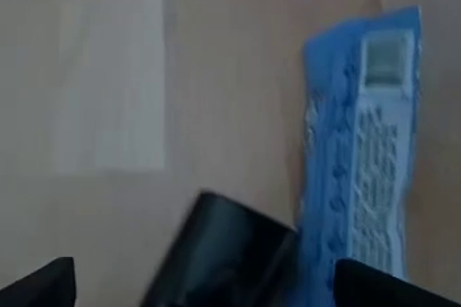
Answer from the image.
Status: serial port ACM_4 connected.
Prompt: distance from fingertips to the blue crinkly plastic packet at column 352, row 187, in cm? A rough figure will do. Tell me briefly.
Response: It's 5 cm.

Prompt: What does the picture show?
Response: A blurry view of a wooden surface with a blue plastic packet on the right and a black, cylinder-like object beside it, with dark gripper fingers at the bottom edge.

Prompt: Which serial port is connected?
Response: The connected serial port is ACM_4.

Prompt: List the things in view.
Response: There is a blue packet with a white printed label, a black cylinder-like object, two dark gripper fingertips and a light wooden surface.

